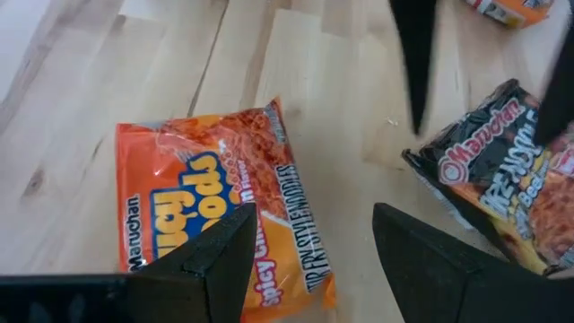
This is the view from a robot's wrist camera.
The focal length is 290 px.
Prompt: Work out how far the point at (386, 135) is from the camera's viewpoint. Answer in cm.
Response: ~23.1 cm

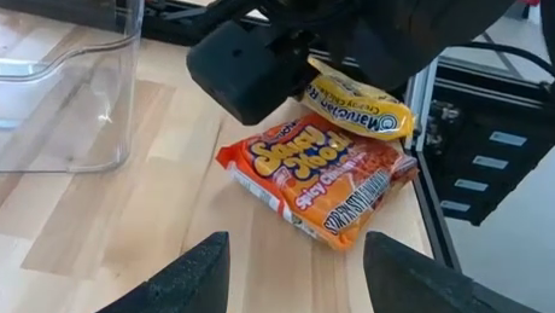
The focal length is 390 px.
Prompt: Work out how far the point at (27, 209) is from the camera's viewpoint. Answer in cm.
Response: ~24.7 cm

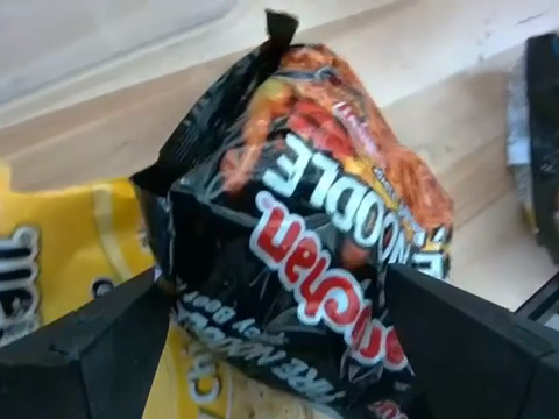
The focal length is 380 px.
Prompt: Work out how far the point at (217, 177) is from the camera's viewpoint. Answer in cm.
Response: ~8.2 cm

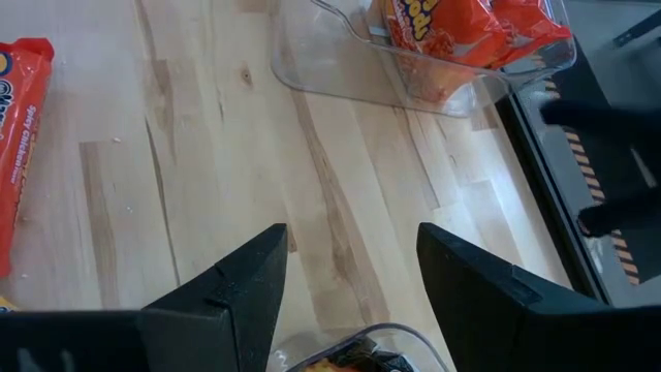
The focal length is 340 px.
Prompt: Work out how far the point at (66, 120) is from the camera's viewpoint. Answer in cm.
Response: ~23.1 cm

